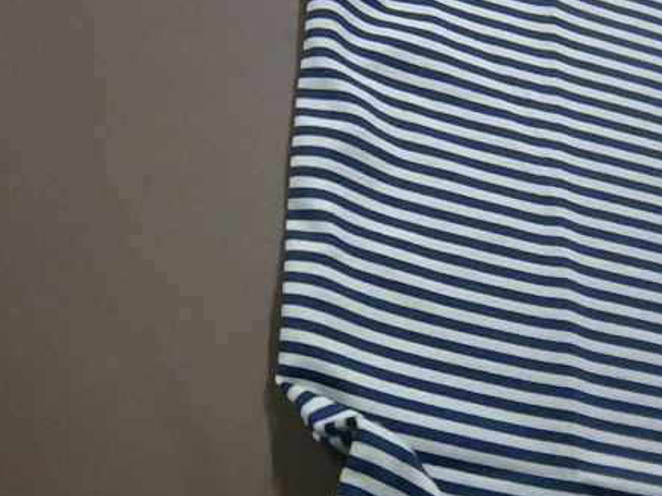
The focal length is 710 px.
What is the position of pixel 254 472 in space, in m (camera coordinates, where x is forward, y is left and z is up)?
(0.182, 0.020, -0.058)

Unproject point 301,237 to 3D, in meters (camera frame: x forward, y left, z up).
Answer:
(0.203, 0.009, 0.003)

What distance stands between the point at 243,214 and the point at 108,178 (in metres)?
0.04

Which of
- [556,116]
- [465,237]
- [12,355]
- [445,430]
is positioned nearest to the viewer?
[12,355]

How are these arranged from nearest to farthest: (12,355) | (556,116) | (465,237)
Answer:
1. (12,355)
2. (465,237)
3. (556,116)

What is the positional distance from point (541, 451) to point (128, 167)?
0.470ft

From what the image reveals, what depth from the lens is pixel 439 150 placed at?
23.0cm

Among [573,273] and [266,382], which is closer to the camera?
[266,382]

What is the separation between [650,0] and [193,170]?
0.19 meters

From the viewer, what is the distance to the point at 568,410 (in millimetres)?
212

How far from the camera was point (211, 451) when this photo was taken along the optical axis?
0.18 metres

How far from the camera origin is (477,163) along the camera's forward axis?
0.761 feet

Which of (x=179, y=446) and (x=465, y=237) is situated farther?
(x=465, y=237)

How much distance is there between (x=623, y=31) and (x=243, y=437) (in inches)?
7.84

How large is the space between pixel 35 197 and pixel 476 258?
0.13 m

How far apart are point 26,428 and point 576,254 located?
16.9 cm

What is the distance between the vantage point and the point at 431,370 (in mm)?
205

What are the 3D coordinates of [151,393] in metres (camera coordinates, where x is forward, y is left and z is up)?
(0.181, 0.047, -0.038)

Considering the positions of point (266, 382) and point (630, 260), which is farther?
point (630, 260)

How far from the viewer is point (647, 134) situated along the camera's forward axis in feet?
0.82

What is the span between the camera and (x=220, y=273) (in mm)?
194

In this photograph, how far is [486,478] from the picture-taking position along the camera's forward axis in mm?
201

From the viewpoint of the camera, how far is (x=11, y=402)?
173mm
